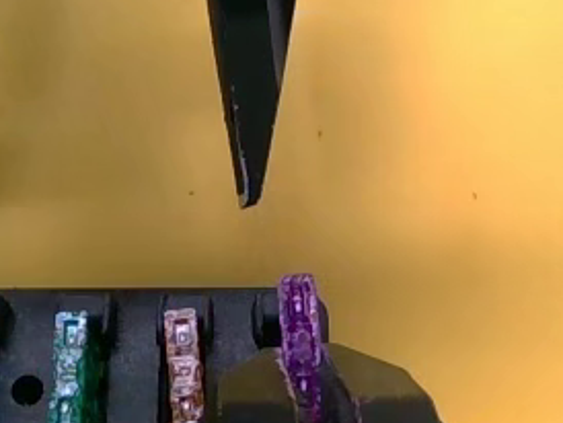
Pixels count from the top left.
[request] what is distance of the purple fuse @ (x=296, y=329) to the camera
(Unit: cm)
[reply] 9.6 cm
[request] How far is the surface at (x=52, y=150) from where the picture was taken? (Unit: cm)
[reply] 16.5 cm
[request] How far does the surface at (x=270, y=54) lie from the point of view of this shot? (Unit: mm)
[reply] 131 mm
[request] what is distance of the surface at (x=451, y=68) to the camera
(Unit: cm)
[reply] 18.1 cm
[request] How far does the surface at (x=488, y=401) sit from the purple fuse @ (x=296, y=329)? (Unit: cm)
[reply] 6.2 cm
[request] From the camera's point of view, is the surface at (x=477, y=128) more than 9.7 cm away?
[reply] yep
